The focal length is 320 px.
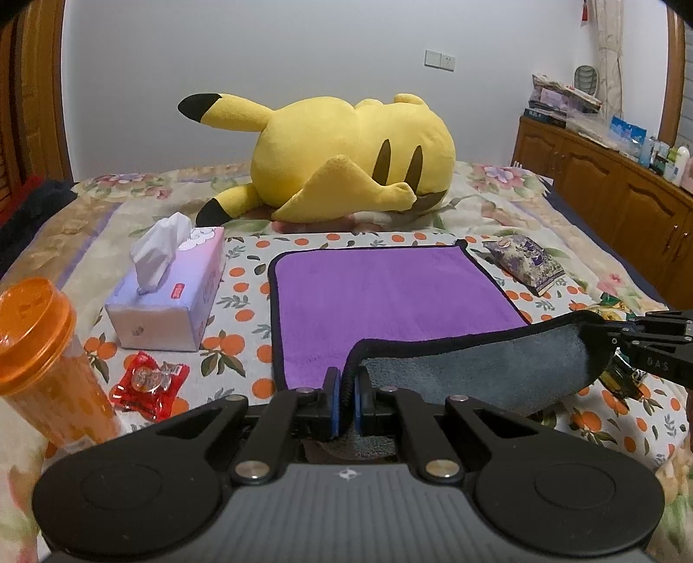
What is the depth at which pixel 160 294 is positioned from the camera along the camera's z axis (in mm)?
252

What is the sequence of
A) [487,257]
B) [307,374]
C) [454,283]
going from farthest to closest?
[487,257]
[454,283]
[307,374]

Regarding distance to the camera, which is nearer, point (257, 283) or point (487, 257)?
point (257, 283)

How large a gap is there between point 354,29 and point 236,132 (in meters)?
0.777

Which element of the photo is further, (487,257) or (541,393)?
(487,257)

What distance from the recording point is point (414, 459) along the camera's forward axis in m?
0.064

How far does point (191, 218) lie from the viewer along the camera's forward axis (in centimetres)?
55.1

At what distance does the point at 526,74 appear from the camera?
1.339 metres

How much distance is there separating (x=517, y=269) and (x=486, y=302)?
0.110 m

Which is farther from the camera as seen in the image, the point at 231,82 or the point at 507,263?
the point at 231,82

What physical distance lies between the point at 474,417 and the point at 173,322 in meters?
0.258

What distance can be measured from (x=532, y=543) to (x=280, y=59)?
1.654 m

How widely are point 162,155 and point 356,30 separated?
1137mm

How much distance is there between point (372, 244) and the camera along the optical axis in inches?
18.75

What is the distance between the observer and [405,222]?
60.2cm

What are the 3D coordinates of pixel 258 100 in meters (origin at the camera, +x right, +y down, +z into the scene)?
(-0.432, -0.944, 1.273)

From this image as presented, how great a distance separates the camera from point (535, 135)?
145.0cm

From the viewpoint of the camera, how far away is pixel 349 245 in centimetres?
46.9

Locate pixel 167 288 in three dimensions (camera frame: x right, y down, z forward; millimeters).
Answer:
(-165, -10, 259)

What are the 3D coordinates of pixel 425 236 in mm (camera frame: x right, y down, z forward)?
(124, -105, 513)

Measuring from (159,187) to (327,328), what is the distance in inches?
24.77

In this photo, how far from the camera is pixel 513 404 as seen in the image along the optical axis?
0.202 m

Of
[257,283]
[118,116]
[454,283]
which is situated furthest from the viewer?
[118,116]
